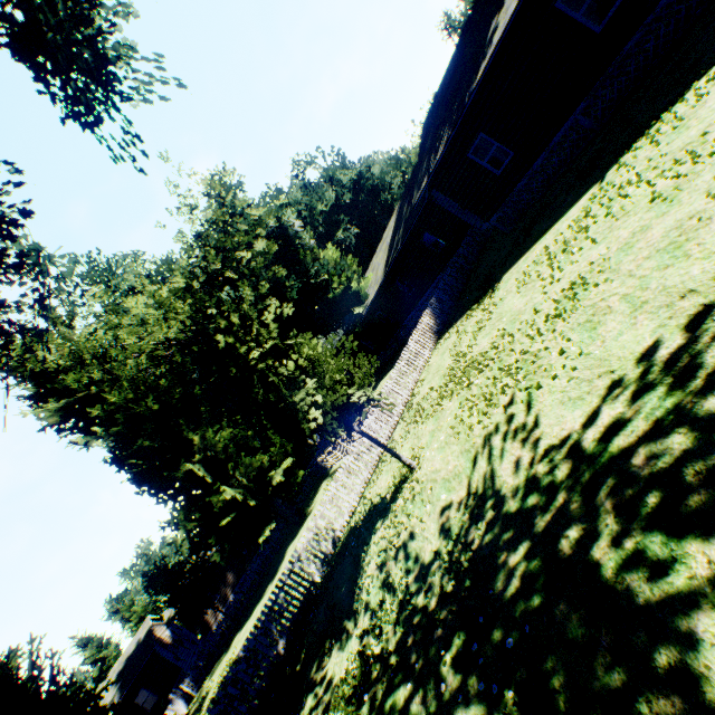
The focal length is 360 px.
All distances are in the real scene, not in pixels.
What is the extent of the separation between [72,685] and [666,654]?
24.6 m

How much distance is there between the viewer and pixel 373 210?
42906 millimetres

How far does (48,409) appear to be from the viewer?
24.4 metres

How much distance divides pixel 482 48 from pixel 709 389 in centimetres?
1433

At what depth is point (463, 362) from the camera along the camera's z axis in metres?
11.3

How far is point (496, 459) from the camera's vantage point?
6465 mm

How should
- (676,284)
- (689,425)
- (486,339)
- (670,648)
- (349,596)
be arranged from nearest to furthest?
(670,648) < (689,425) < (676,284) < (349,596) < (486,339)

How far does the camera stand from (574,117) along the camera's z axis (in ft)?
41.4

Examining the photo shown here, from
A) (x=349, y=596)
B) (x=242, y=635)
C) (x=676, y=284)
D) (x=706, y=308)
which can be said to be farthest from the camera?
(x=242, y=635)

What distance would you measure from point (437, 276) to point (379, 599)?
22122 millimetres

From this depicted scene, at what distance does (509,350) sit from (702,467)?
17.6ft

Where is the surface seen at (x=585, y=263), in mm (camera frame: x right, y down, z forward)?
(4728, -1954, 7398)

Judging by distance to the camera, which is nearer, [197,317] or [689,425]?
[689,425]

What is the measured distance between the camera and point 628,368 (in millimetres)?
4723

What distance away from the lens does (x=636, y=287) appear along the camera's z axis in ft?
17.6

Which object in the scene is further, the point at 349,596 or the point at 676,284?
the point at 349,596

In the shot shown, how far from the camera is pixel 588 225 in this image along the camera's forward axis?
8.45 m

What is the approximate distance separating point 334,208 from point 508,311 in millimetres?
34070

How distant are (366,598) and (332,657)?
1.75 meters

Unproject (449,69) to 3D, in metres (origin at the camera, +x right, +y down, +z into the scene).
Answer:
(4.32, -13.49, 16.77)

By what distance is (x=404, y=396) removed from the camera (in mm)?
15773

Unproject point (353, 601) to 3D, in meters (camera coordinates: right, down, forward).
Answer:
(-0.10, 6.08, 8.91)

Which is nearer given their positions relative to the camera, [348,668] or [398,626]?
[398,626]
